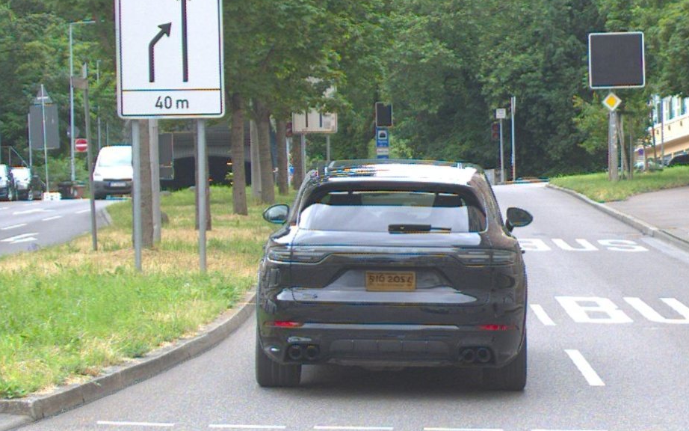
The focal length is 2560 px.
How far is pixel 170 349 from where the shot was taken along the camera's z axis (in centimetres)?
1987

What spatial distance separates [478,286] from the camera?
1744 centimetres

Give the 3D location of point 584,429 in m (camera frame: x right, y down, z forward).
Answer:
(1.56, 1.38, 16.60)

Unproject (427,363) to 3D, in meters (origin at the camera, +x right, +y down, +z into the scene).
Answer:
(0.57, 1.00, 17.51)

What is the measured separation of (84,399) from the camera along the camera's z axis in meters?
17.1

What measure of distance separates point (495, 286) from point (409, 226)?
72cm

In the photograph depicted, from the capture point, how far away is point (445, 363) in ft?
57.6

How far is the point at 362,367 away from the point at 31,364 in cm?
228

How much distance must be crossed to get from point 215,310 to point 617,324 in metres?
4.16

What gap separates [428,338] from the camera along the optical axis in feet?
57.1

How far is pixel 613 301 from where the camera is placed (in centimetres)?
2824

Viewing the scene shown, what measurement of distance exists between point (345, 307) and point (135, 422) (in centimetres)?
181

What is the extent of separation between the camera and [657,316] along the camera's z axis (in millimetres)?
26559

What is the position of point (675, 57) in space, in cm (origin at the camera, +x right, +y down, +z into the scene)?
(988, -466, 7616)

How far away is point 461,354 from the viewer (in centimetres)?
1738

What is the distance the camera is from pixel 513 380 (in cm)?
1805
